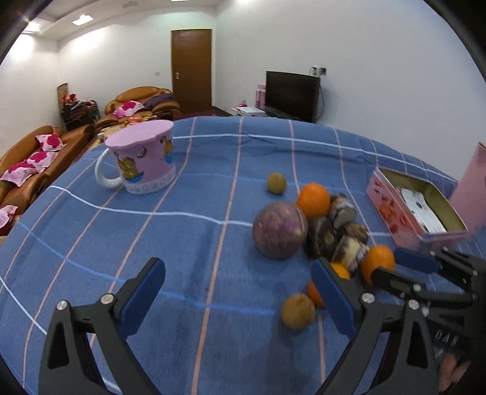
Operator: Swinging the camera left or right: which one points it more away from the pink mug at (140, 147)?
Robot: Right.
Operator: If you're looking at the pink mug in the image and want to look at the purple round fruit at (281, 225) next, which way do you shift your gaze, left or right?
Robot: Right.
